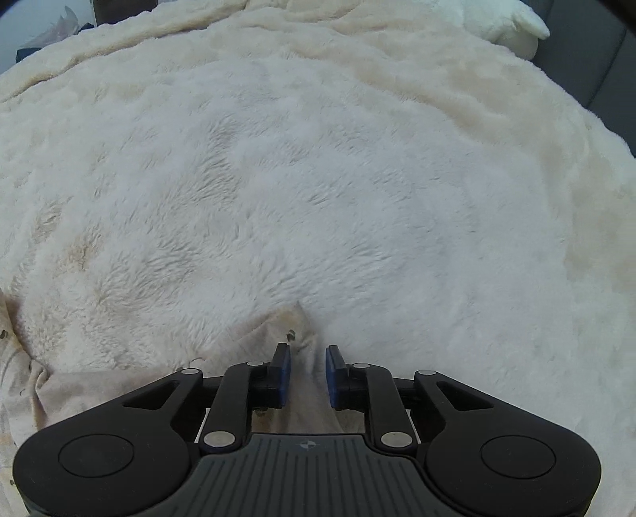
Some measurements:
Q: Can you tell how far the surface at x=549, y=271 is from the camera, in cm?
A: 21.1 cm
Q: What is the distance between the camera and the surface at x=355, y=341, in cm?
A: 16.6 cm
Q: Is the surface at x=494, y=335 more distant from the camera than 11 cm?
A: Yes
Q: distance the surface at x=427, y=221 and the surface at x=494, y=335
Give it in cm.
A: 9.9 cm
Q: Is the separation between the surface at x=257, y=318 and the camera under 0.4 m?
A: Yes
